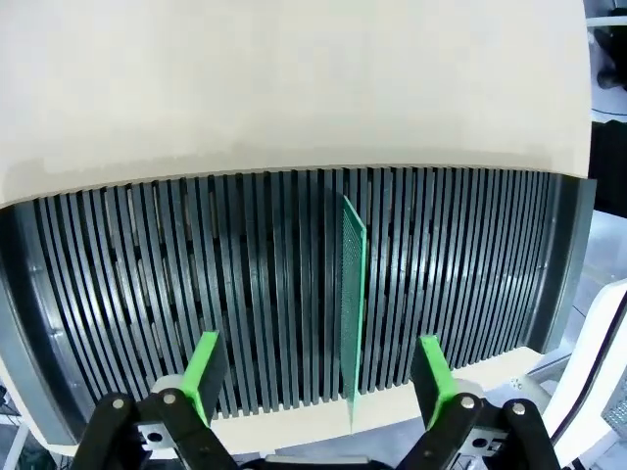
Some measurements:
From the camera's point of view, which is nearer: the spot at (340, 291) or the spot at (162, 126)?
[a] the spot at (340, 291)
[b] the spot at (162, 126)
[b]
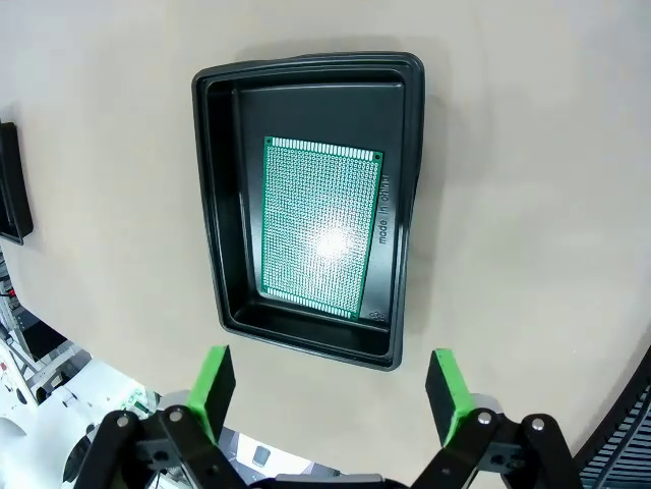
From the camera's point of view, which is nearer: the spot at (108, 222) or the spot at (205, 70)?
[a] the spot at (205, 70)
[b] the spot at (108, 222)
[a]
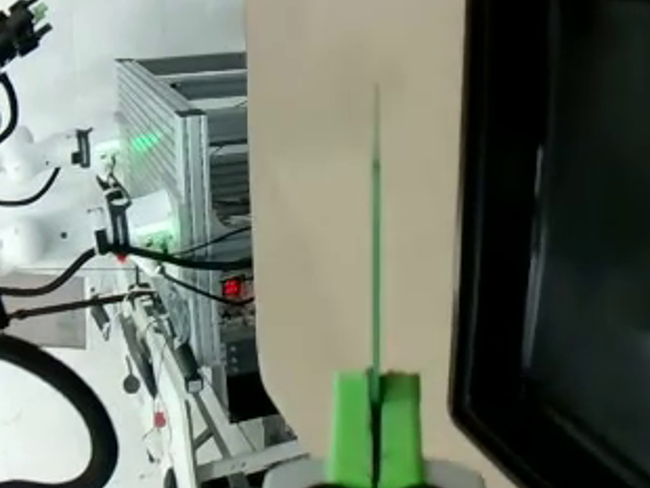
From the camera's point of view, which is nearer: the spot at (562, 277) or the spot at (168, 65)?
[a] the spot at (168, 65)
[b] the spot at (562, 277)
[b]
